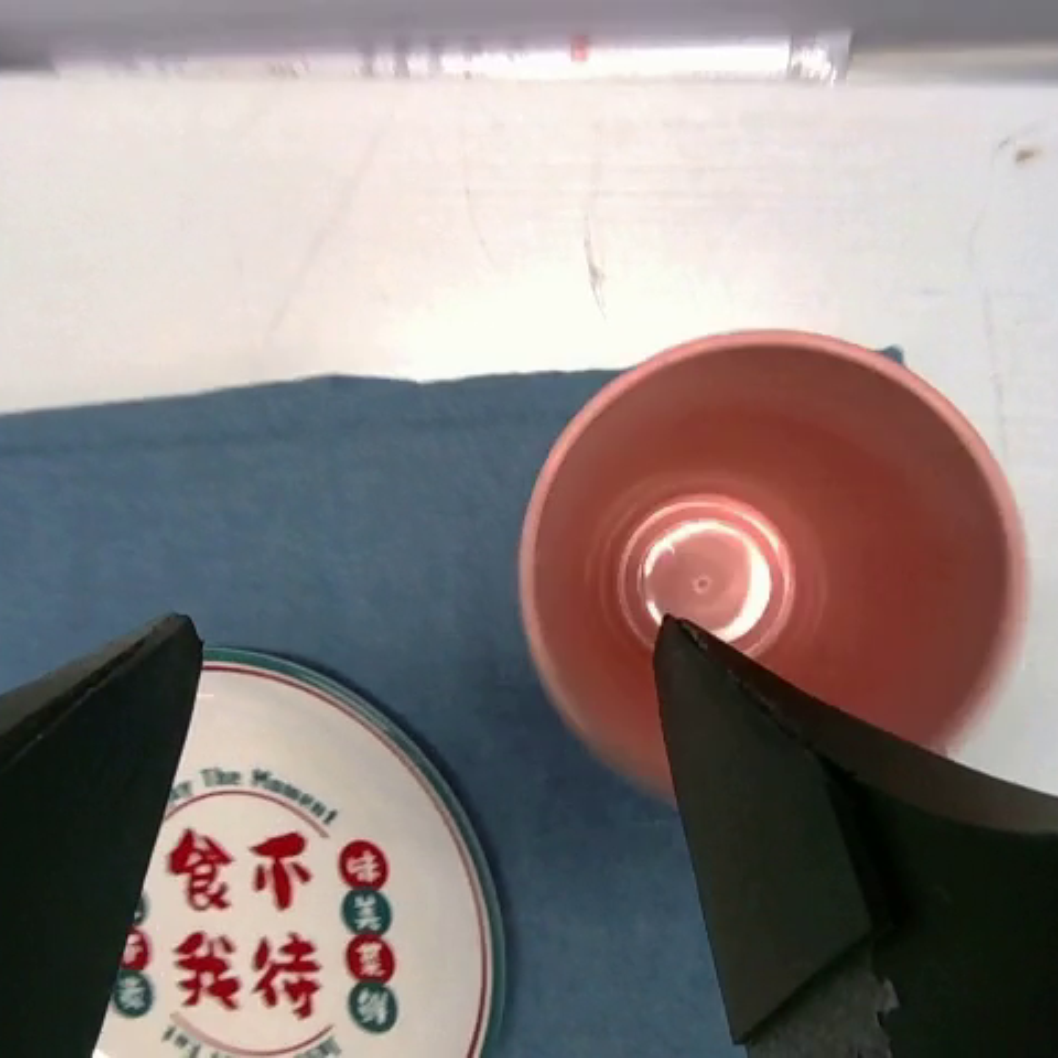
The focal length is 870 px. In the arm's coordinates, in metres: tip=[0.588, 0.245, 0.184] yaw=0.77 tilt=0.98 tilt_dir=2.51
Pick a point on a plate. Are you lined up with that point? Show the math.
Plate: at (316, 920)
Going straight down, the gripper lands at: (545, 621)
Offset right in the image ≈ -0.082 m
Offset up in the image ≈ -0.107 m
Image right, in the arm's axes = (cos(yaw), sin(yaw)) = (cos(0.77), sin(0.77)) = (0.718, 0.696)
Image up, in the arm's axes = (-sin(yaw), cos(yaw)) = (-0.696, 0.718)
Move = offset right × image right + offset up × image up = -0.082 × (0.718, 0.696) + (-0.107) × (-0.696, 0.718) = (0.016, -0.134) m
Goal = tip + move = (0.588, 0.245) + (0.016, -0.134) = (0.604, 0.111) m
Length of the move = √(0.016² + (-0.134)²) = 0.135 m
Lined up (within 0.02 m)? 0.135 ≥ 0.02, so no
